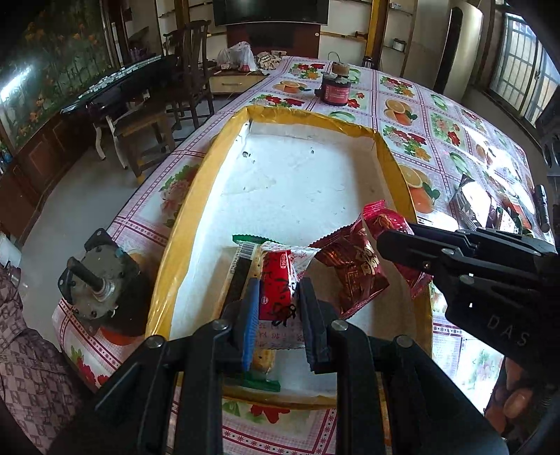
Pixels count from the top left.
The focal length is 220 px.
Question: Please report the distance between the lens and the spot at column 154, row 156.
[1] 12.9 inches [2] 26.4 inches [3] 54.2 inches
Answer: 3

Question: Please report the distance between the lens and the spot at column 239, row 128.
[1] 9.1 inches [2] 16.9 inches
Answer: 1

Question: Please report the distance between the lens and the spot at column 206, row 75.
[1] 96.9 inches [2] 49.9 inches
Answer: 2

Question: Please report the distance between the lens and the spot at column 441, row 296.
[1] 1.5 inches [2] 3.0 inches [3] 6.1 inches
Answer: 3

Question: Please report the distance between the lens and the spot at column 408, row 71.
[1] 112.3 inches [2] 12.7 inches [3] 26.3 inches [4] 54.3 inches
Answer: 4

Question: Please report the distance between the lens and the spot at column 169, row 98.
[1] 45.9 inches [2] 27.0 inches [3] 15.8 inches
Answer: 1

